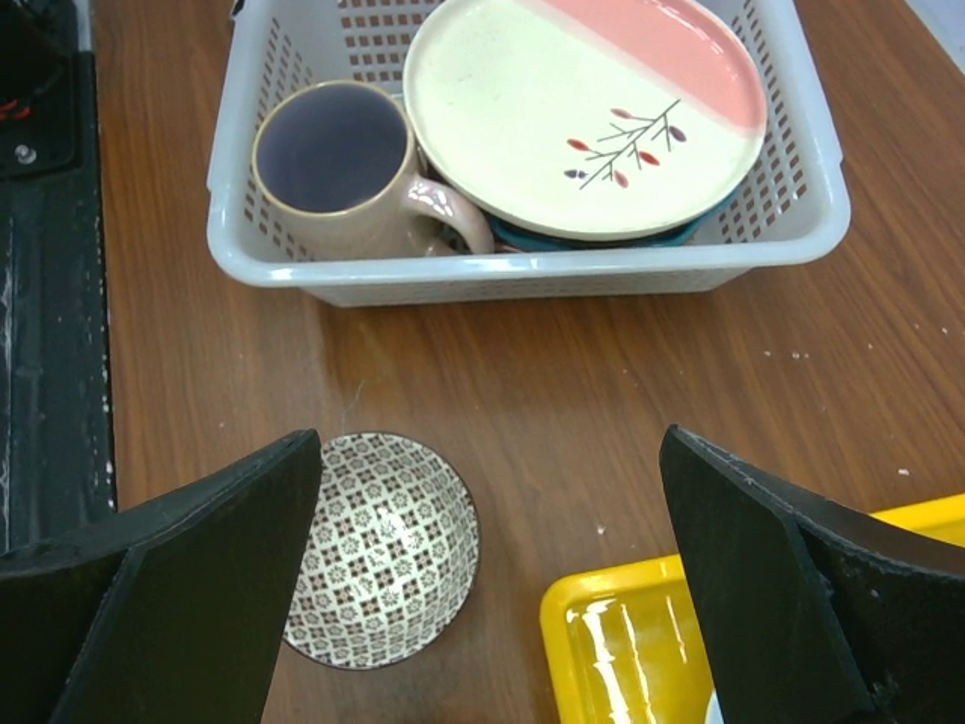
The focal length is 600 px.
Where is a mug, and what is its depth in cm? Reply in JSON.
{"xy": [333, 154], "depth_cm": 32.2}
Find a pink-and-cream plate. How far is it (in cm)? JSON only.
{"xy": [591, 121], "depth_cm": 33.7}
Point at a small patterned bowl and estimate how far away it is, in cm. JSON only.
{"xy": [389, 561], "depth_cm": 34.3}
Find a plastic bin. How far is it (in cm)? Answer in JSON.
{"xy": [789, 211], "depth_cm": 34.3}
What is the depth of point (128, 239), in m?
0.440
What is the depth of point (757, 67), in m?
0.383
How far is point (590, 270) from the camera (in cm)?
30.3
